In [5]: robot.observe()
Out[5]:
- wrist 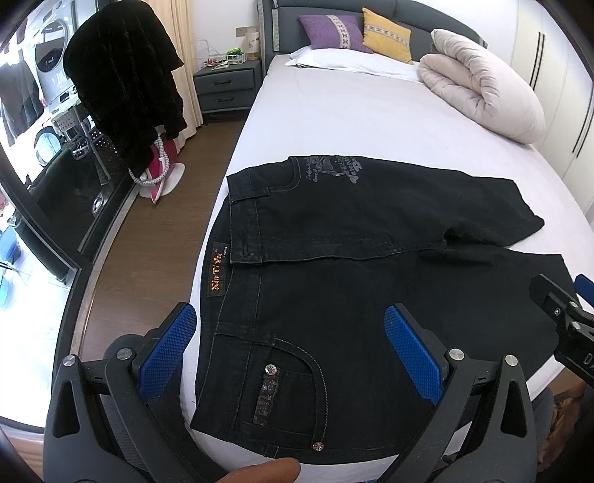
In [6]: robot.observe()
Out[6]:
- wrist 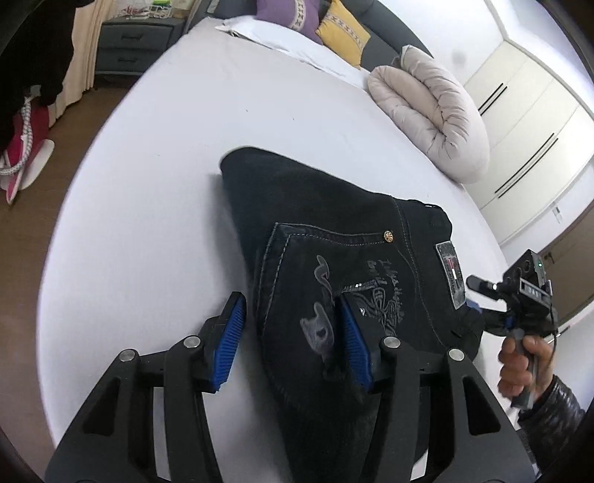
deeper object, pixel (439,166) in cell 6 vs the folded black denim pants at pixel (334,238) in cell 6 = pixel (439,166) in cell 6
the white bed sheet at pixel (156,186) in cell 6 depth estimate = 17.5 cm
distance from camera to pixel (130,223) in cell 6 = 14.7 cm
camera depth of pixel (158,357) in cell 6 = 7.0 cm
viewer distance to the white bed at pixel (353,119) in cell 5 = 61.1 cm
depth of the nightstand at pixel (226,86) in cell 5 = 134.2 cm
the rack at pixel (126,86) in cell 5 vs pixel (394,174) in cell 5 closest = pixel (394,174) in cell 5
